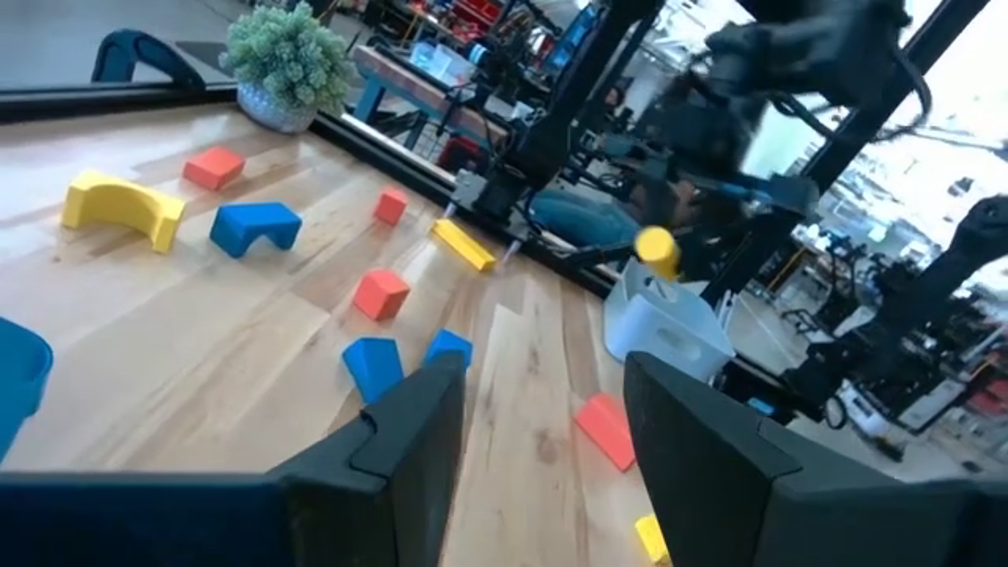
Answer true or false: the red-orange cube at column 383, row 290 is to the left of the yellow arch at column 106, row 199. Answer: false
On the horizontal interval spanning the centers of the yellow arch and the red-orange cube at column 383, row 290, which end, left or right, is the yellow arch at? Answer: left
